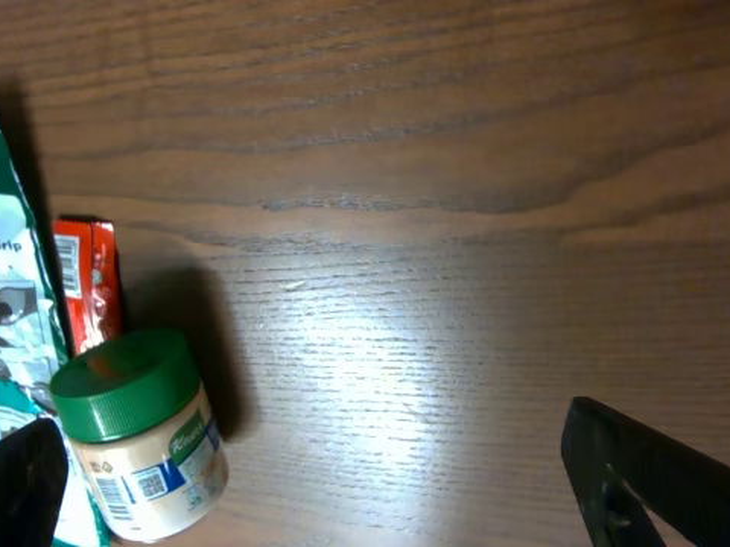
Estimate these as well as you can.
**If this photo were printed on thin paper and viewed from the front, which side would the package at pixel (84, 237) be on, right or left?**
Left.

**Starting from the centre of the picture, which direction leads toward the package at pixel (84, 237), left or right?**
Left.

